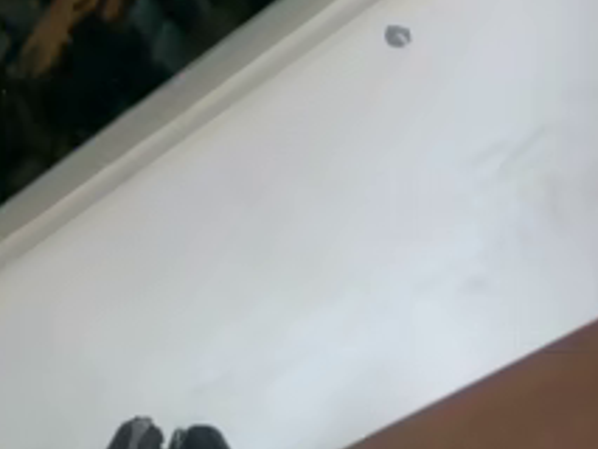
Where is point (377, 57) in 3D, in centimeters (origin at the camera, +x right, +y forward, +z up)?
(5.7, 68.3, 12.5)

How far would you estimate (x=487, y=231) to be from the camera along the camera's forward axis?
0.781 meters

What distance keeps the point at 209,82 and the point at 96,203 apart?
141 mm

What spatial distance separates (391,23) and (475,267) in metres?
0.239

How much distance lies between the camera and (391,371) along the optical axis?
2.838 ft

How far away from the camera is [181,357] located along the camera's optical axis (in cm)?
84.1

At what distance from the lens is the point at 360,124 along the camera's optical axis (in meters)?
0.715

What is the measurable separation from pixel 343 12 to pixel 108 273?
304mm

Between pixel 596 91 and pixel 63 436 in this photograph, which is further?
pixel 63 436

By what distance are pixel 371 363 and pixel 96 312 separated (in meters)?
0.253

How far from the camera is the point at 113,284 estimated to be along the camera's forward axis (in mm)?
790

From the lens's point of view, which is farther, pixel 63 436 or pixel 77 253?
pixel 63 436

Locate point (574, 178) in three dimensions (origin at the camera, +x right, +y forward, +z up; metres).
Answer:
(0.214, 0.755, 0.039)

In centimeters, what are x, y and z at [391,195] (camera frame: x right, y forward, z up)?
(7.2, 75.5, 2.5)

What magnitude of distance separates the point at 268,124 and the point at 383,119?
3.48 inches

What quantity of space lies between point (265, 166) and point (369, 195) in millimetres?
88

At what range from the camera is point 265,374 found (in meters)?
0.860

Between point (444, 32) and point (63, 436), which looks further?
point (63, 436)

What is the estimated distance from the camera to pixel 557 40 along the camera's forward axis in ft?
2.249

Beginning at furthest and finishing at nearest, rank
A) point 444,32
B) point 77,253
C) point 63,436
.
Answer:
point 63,436 > point 77,253 > point 444,32

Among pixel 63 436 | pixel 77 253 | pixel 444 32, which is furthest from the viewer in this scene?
pixel 63 436

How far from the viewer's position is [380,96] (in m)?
0.702

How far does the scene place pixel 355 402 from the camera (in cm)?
88.4
